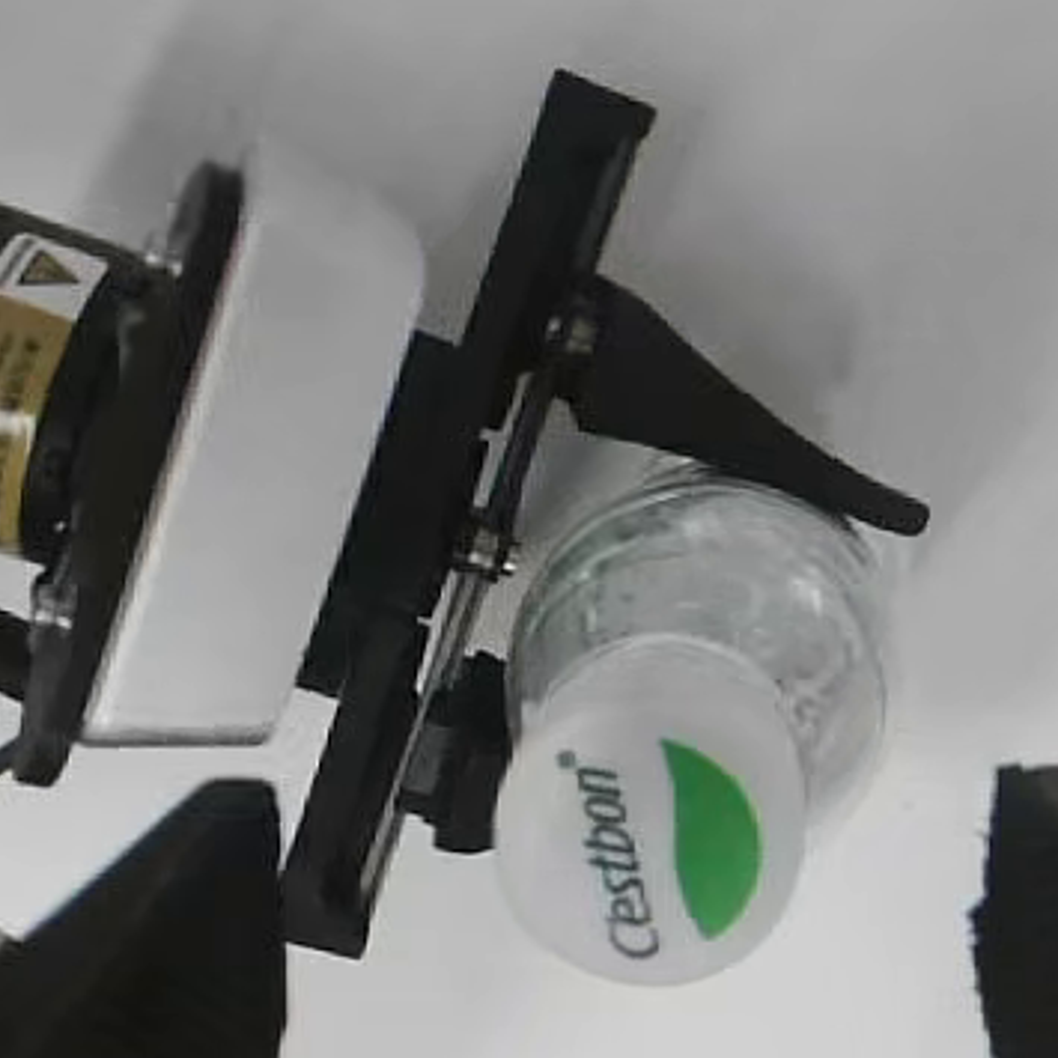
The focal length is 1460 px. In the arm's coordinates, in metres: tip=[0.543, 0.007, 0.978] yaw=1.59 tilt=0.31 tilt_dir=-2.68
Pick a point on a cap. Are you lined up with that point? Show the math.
Cap: at (654, 812)
Spot straight below the gripper: (668, 787)
Offset right in the image ≈ -0.001 m
Offset up in the image ≈ -0.003 m
Image right, in the arm's axes = (cos(yaw), sin(yaw)) = (cos(1.59), sin(1.59)) = (-0.019, 1.000)
Image up, in the arm's axes = (-sin(yaw), cos(yaw)) = (-1.000, -0.019)
Move = offset right × image right + offset up × image up = -0.001 × (-0.019, 1.000) + (-0.003) × (-1.000, -0.019) = (0.003, -0.001) m
New position = tip + move = (0.543, 0.007) + (0.003, -0.001) = (0.546, 0.006) m
Length of the move = √(0.003² + (-0.001)²) = 0.003 m
Lined up (within 0.02 m)? 0.003 < 0.02, so yes
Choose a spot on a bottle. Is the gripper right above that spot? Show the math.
Bottle: at (692, 683)
Spot straight below the gripper: (668, 787)
Offset right in the image ≈ 0.002 m
Offset up in the image ≈ 0.009 m
Image right, in the arm's axes = (cos(yaw), sin(yaw)) = (cos(1.59), sin(1.59)) = (-0.019, 1.000)
Image up, in the arm's axes = (-sin(yaw), cos(yaw)) = (-1.000, -0.019)
Move = offset right × image right + offset up × image up = 0.002 × (-0.019, 1.000) + 0.009 × (-1.000, -0.019) = (-0.009, 0.002) m
New position = tip + move = (0.543, 0.007) + (-0.009, 0.002) = (0.534, 0.009) m
Length of the move = √((-0.009)² + 0.002²) = 0.009 m
Lined up (within 0.02 m)? 0.009 < 0.02, so yes
